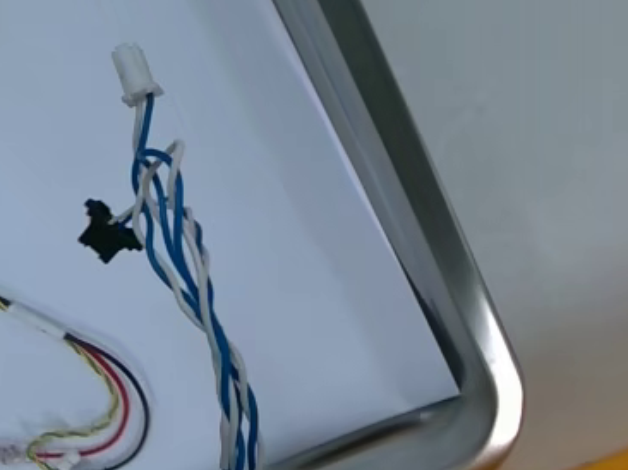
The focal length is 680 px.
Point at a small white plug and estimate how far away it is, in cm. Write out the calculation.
Location: (134, 74)
Endpoints: (118, 46), (145, 100)
Size in pixels = sqrt((145 - 118)^2 + (100 - 46)^2) = 60 px
Actual size ≈ 2.1 cm
Distance = focal length * actual size / size in pixels = 680 * 2.1 / 60 = 23.8 cm
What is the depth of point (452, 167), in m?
0.248
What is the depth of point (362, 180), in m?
0.246
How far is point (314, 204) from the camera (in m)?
0.250
